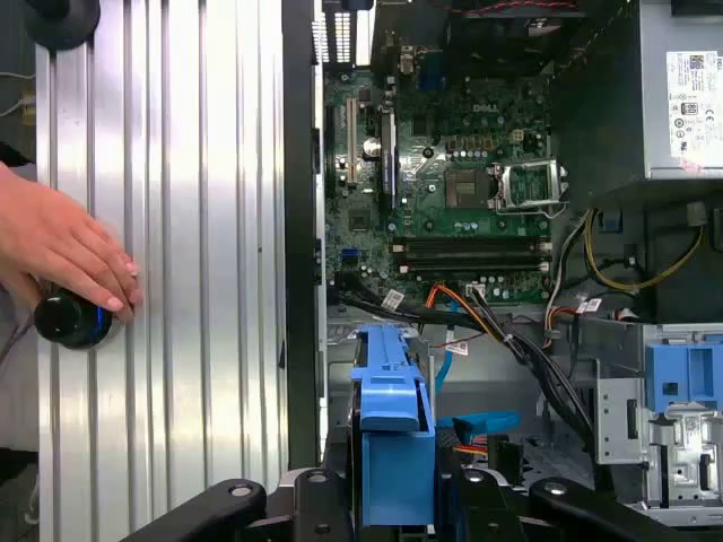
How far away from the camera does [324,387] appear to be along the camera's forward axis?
30.6cm

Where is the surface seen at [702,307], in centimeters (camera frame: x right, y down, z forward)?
(30.8, 2.8, 39.8)

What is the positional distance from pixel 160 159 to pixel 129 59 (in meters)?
0.114

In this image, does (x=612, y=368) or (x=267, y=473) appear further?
(x=267, y=473)

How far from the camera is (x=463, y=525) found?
0.298 feet

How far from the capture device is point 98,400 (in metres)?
0.471

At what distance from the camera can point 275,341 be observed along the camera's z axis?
47.4 centimetres

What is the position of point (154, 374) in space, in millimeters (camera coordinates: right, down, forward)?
(-216, 104, 471)

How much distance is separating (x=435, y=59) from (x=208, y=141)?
9.76 inches

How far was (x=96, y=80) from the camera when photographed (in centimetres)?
47.4

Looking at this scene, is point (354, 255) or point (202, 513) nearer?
point (202, 513)

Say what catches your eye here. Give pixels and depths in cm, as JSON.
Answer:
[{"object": "black knob", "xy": [69, 320], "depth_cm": 42.0}]

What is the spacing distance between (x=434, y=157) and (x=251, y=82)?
0.697 feet

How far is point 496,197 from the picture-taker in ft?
1.500

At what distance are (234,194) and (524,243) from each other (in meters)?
0.306

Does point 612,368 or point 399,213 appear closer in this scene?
point 612,368

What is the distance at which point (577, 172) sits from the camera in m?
0.419

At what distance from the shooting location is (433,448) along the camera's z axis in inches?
5.10
